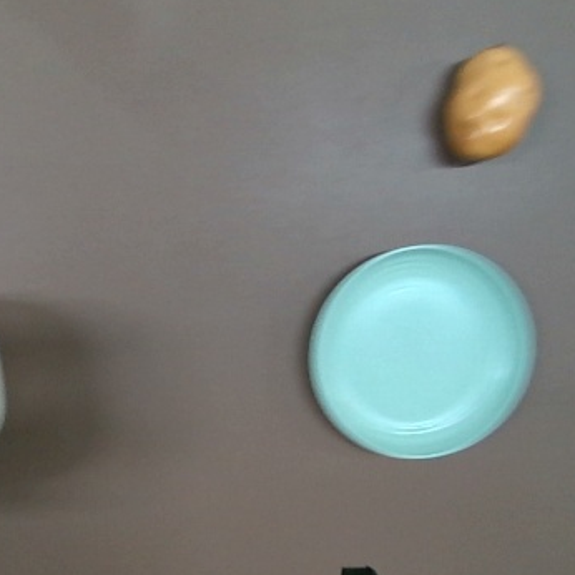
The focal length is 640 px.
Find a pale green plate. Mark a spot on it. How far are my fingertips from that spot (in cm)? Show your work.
Where the fingertips would meet: pixel (158, 561), depth ≈ 15.5 cm
Pale green plate: pixel (421, 344), depth ≈ 59.5 cm
Ahead = object depth − fingertip depth = 59.5 − 15.5 = 44.0 cm
Right of the fingertips ≈ 21.7 cm
Down from the fingertips ≈ -5.1 cm
Straight-line distance = √(ahead² + right² + down²) = √(44.0² + 21.7² + (-5.1)²) = 49.3 cm
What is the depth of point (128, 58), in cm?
56.7
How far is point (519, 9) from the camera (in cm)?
55.6
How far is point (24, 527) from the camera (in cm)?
63.6
